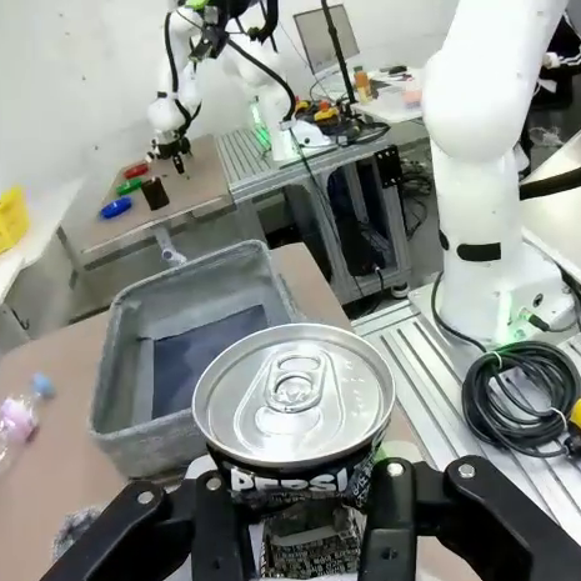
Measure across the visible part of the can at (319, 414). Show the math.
Actual span ≈ 4.9 cm
Edges: (194, 418), (390, 413)
Apparent span = √((390 − 194)² + (418 − 413)²) = 196 px
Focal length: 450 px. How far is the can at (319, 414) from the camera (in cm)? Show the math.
Distance = focal length × actual span ÷ apparent span = 450 × 4.9 ÷ 196 = 11.2 cm
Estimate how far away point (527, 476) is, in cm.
44.3
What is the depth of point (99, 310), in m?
2.737
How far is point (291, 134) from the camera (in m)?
1.556
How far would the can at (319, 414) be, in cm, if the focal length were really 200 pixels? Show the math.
Distance = focal length × actual span ÷ apparent span = 200 × 4.9 ÷ 196 = 5.0 cm
